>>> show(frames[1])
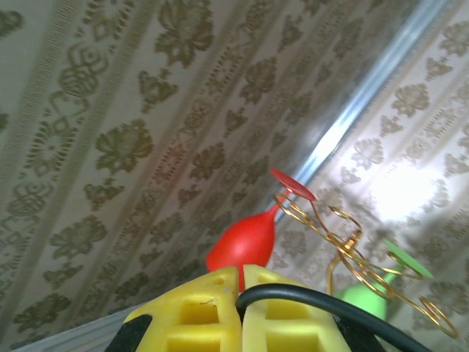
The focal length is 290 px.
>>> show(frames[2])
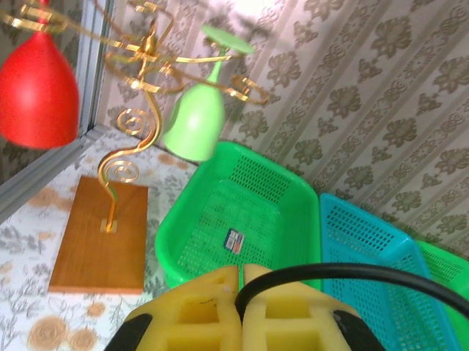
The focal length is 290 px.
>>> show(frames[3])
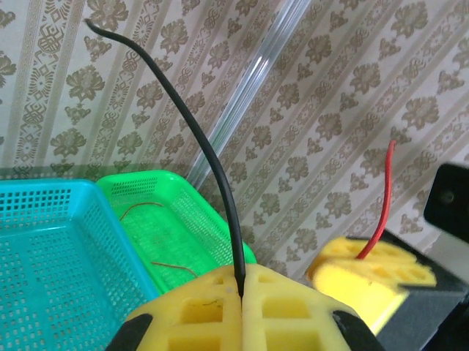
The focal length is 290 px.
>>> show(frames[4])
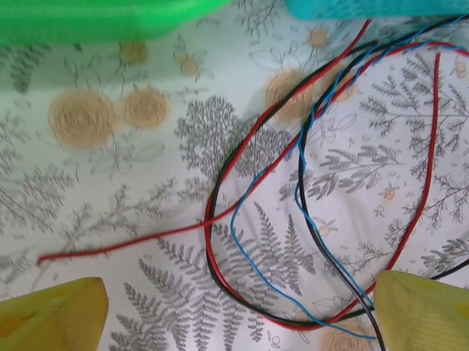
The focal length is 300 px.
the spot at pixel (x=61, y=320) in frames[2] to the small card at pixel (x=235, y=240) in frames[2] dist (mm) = 308
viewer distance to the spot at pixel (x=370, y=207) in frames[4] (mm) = 240
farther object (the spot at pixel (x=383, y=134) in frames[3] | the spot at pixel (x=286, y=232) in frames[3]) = spot at pixel (x=286, y=232) in frames[3]
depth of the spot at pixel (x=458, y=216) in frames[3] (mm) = 162
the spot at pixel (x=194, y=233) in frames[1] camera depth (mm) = 533
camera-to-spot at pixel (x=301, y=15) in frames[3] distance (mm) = 725
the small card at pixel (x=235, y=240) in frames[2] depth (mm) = 569
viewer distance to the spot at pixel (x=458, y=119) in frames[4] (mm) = 260
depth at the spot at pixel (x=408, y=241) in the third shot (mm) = 623
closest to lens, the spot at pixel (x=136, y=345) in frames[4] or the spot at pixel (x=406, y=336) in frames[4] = spot at pixel (x=406, y=336) in frames[4]
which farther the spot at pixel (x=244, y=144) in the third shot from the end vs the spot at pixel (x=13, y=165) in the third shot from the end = spot at pixel (x=244, y=144) in the third shot from the end
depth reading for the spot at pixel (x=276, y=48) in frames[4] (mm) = 228
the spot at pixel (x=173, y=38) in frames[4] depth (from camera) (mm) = 213
